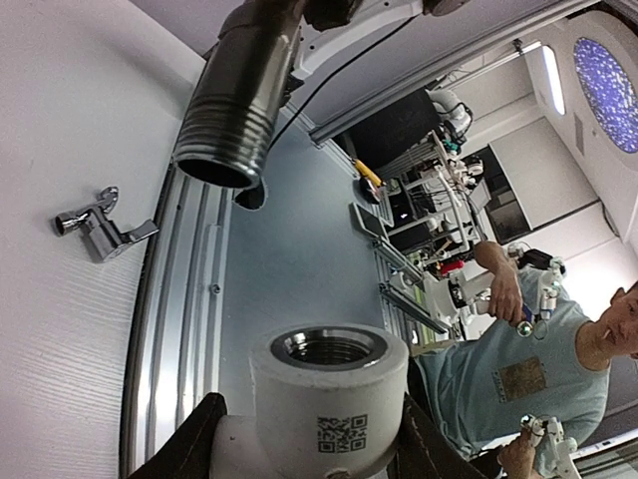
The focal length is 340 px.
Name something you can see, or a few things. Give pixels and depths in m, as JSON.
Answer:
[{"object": "white pipe fitting", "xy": [329, 400], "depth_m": 0.060}]

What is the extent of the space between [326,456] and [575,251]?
497.6cm

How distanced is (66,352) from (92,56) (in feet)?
1.187

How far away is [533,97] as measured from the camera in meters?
4.362

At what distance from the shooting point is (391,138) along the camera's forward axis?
66.02 inches

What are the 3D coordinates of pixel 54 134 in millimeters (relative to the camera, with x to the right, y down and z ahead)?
(-265, -103, 273)

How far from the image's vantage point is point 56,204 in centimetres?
25.7

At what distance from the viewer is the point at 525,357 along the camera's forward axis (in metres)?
0.785

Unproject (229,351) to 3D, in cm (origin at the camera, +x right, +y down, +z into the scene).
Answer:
(-8.9, 13.0, 35.4)

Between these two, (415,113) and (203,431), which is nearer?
(203,431)

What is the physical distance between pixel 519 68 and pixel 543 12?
4.766m

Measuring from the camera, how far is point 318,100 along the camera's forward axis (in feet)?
2.311

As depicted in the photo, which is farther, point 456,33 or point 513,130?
point 513,130

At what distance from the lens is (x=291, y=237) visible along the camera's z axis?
54.4cm

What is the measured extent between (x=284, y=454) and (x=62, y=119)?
382 mm

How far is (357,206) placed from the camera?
80.2 cm

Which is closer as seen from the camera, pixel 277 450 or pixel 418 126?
pixel 277 450

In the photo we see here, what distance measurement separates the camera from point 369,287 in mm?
706
